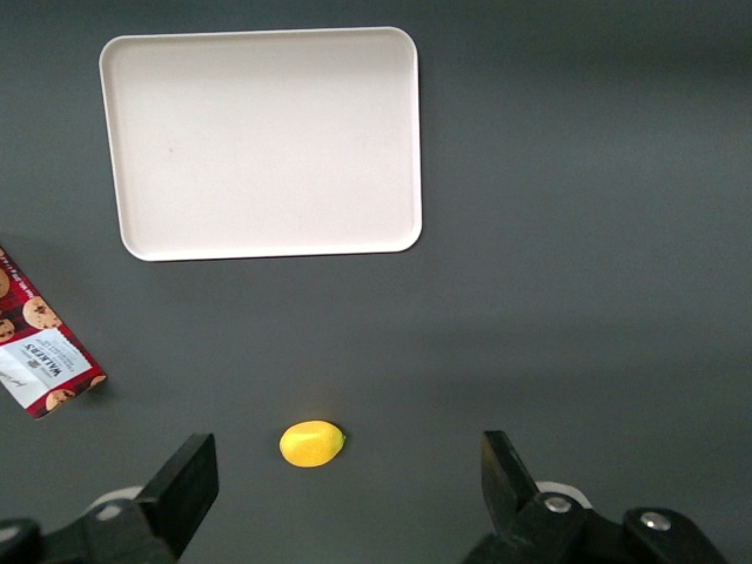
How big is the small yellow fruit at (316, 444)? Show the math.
True span ≈ 8.2 cm
Edge pixels: (280, 444), (342, 444)
Span in pixels = 342 - 280 = 62 px
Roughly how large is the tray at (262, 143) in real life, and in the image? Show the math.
True span ≈ 38.1 cm
Edge pixels: (111, 149), (419, 138)
Span in pixels = sqrt((419 - 111)^2 + (149 - 138)^2) = 308 px
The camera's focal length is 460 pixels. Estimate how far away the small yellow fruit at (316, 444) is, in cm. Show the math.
Depth = focal length * true span / span in pixels = 460 * 8.2 / 62 = 60.8 cm
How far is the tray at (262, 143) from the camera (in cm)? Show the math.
Depth = focal length * true span / span in pixels = 460 * 38.1 / 308 = 56.9 cm
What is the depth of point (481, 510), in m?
0.647
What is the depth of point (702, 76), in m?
0.551
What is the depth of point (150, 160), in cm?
56.3
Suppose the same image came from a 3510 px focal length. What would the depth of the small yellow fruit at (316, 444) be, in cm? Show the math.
Depth = focal length * true span / span in pixels = 3510 * 8.2 / 62 = 464.2 cm
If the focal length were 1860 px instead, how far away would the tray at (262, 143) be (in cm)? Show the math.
Depth = focal length * true span / span in pixels = 1860 * 38.1 / 308 = 230.1 cm
